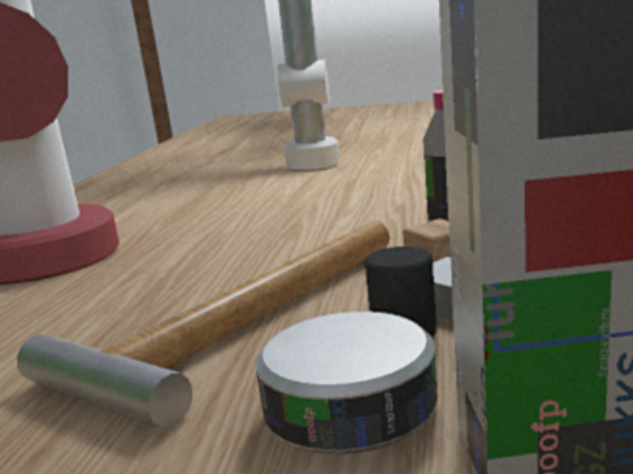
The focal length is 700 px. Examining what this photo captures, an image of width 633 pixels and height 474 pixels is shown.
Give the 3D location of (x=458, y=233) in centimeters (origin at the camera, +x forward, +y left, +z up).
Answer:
(26.6, -5.4, 0.2)

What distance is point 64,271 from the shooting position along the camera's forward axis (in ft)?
1.972

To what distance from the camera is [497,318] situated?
23.7cm

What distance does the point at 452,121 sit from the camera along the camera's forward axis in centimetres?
25.7

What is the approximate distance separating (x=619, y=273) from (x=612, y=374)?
39mm

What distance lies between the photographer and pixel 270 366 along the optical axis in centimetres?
31.8

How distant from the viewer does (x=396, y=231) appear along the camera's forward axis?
623mm

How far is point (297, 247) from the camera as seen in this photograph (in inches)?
24.02

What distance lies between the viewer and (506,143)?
22.0 centimetres

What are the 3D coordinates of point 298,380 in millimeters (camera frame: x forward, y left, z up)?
(301, 7, -62)

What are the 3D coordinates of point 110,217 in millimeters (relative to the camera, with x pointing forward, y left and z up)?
(647, 180, 16)

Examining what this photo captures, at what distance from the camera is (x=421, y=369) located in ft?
1.000

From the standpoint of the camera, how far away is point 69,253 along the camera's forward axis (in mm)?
601
